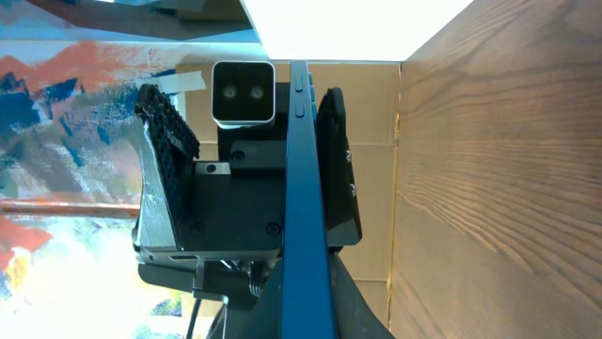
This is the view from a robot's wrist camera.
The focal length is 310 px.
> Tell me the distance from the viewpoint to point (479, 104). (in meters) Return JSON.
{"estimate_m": 0.427}
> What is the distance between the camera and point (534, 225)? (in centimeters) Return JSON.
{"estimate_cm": 31.7}
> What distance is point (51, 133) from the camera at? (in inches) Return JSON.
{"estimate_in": 33.9}
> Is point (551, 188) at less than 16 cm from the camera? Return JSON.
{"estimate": false}
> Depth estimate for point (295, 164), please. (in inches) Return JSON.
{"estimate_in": 4.0}
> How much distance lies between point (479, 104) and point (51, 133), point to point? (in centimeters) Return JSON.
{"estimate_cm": 105.3}
